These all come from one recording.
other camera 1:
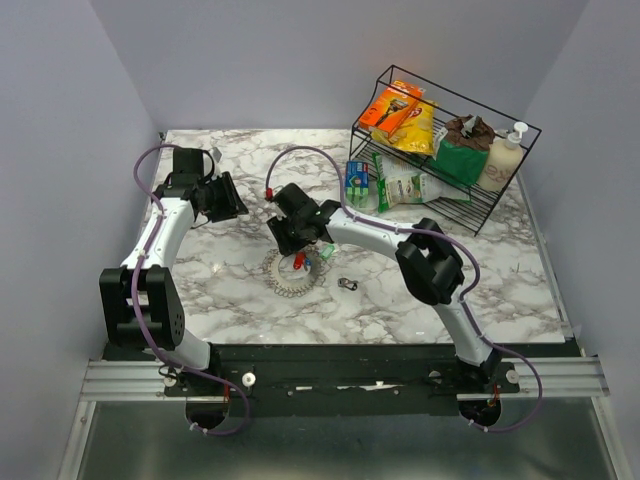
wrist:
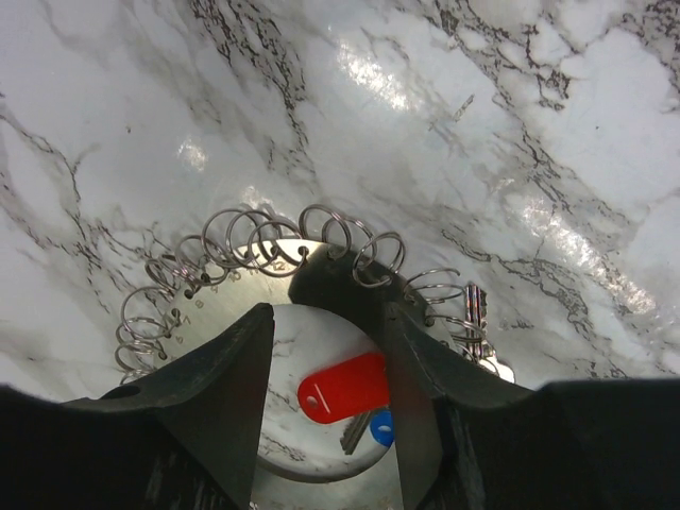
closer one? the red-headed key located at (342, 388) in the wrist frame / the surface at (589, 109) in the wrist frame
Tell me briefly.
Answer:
It looks like the surface at (589, 109) in the wrist frame is nearer.
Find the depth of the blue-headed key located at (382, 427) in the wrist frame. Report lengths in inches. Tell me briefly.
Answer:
Looks like 7.1 inches.
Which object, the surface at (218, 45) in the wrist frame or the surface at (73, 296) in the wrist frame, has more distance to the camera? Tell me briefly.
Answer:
I think the surface at (73, 296) in the wrist frame.
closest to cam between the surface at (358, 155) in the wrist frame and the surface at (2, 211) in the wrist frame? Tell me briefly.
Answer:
It looks like the surface at (358, 155) in the wrist frame is nearer.
